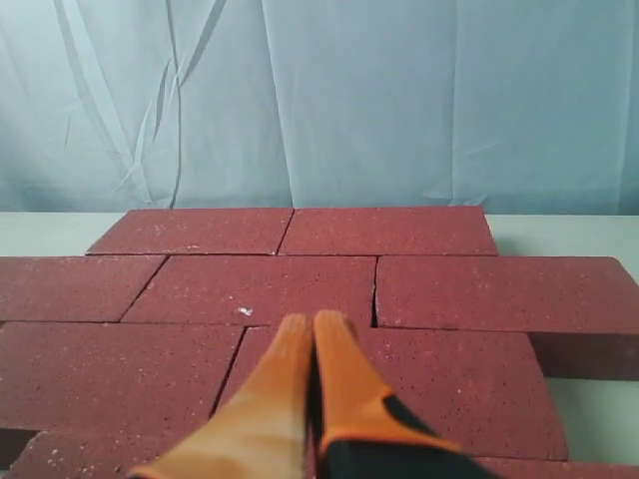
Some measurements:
**Question:** I'd like the distance from the camera to point (126, 23).
**Answer:** 26.6 inches

**Question:** Distance from camera: which is greater, point (261, 314) or point (205, 160)?
**Answer:** point (205, 160)

**Question:** So how far away from us is point (548, 319) in this picture?
**Answer:** 16.4 inches

**Question:** Give me the direct distance from point (548, 319) to point (205, 160).
**Answer:** 20.9 inches

